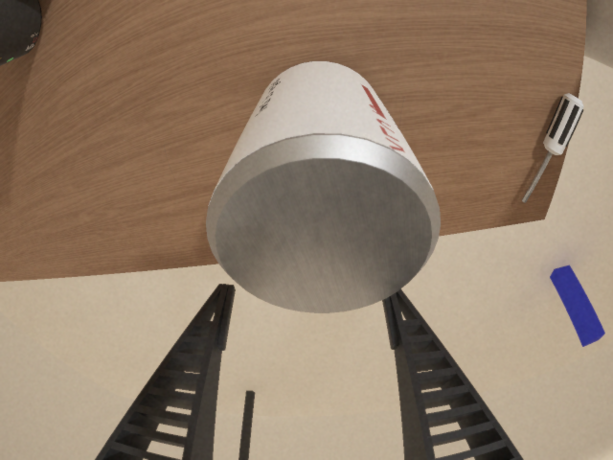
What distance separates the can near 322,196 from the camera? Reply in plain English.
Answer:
Roughly 74 mm.
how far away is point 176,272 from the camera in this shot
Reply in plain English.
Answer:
It's 1447 mm away.
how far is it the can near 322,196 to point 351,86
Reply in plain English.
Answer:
It's about 60 mm.
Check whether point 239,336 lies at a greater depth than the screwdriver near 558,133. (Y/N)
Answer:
Y.
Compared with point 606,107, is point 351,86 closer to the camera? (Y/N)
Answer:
Y.
